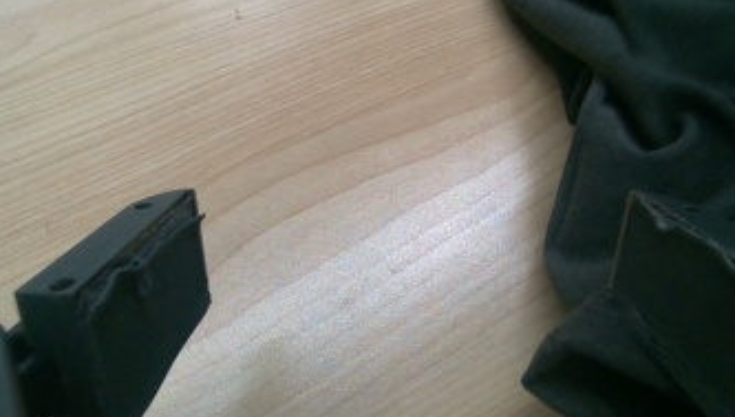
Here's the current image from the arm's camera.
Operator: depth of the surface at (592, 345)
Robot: Approx. 0.107 m
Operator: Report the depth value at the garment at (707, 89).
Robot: Approx. 0.146 m
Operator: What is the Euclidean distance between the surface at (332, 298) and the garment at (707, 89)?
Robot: Approx. 0.133 m
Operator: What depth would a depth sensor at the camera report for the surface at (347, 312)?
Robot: Approx. 0.141 m
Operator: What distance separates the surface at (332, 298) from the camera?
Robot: Approx. 0.142 m
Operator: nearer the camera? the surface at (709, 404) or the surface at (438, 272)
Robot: The surface at (709, 404)
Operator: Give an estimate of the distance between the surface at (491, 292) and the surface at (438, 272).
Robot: Approx. 0.017 m
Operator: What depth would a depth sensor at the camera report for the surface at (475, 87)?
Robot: Approx. 0.183 m
